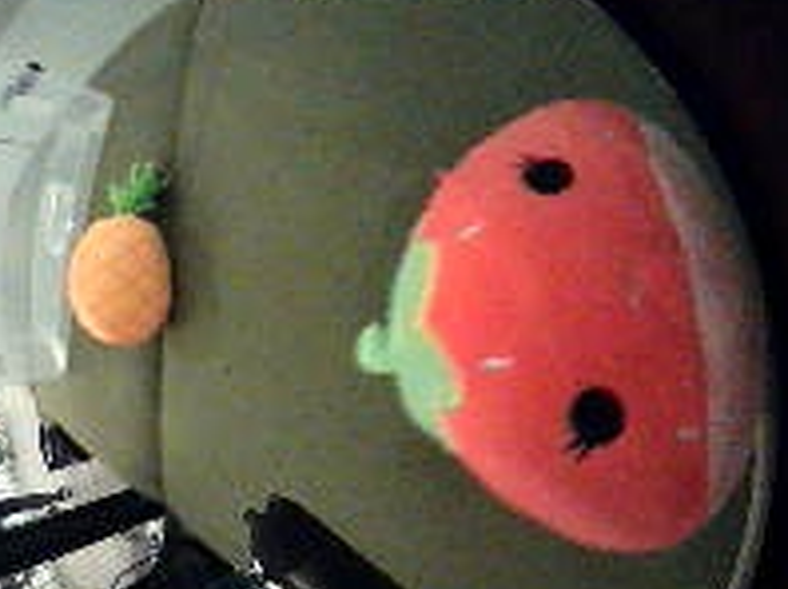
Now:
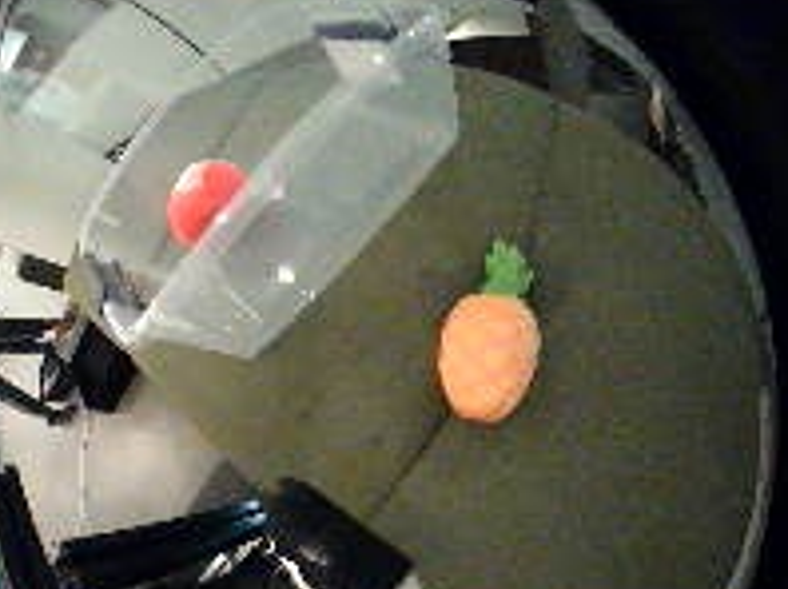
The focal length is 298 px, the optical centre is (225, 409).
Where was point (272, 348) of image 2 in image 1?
[76, 358]
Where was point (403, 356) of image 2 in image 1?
hidden
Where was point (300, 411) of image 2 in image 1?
[98, 398]
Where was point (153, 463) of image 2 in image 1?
hidden
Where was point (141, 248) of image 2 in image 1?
out of view
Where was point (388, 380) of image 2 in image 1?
hidden
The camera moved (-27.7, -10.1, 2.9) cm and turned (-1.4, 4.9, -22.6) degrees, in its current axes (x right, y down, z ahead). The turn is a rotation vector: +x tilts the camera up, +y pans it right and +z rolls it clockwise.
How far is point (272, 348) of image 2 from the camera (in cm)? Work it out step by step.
Same point in image 1: (76, 358)
Lens distortion: too large to triangulate
Estimated depth ≈ 38.0 cm
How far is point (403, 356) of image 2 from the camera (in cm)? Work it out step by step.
Same point in image 1: hidden, so can't triangulate
Estimated depth ≈ 27.8 cm
